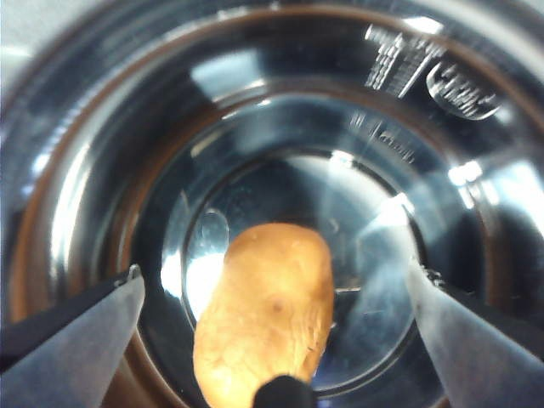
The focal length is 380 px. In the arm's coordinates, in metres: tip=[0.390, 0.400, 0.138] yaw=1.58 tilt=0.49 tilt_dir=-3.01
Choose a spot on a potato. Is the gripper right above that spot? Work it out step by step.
Potato: at (268, 315)
Where the gripper would land: (280, 274)
Gap right in the picture ≈ -0.004 m
Gap up in the picture ≈ -0.016 m
Picture right, in the arm's axes = (cos(yaw), sin(yaw)) = (cos(1.58), sin(1.58)) = (-0.009, 1.000)
Picture up, in the arm's axes = (-sin(yaw), cos(yaw)) = (-1.000, -0.009)
Move = gap right · picture right + gap up · picture up = -0.004 · (-0.009, 1.000) + (-0.016) · (-1.000, -0.009) = (0.016, -0.004) m
Target = tip + move = (0.390, 0.400) + (0.016, -0.004) = (0.406, 0.396) m
Length of the move = √(0.016² + (-0.004)²) = 0.016 m
Lined up (within 0.02 m)? 0.016 < 0.02, so yes
